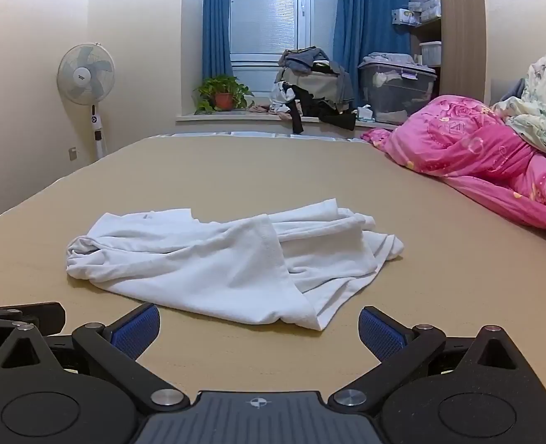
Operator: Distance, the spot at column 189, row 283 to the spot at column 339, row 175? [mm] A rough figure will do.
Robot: approximately 702 mm
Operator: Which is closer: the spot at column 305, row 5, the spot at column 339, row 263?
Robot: the spot at column 339, row 263
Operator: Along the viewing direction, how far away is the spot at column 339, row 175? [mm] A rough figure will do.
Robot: approximately 952 mm
